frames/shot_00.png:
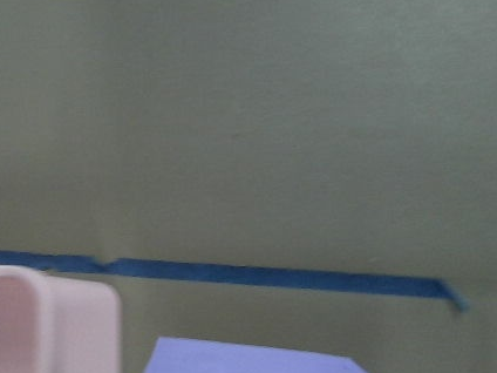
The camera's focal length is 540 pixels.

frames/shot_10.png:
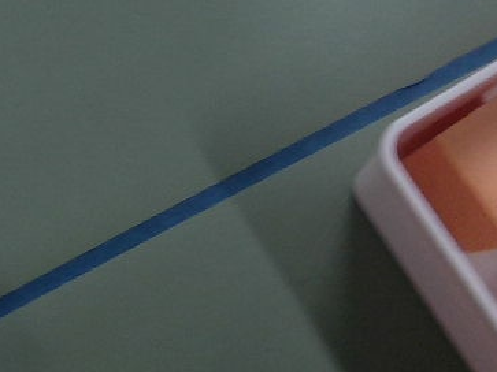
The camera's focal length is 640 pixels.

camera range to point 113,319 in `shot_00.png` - 27.5 centimeters
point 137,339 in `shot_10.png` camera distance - 33.5 centimeters
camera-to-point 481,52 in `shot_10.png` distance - 37.2 centimeters
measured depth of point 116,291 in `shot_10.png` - 33.7 centimeters
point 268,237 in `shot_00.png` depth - 28.9 centimeters
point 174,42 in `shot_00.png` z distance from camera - 31.2 centimeters
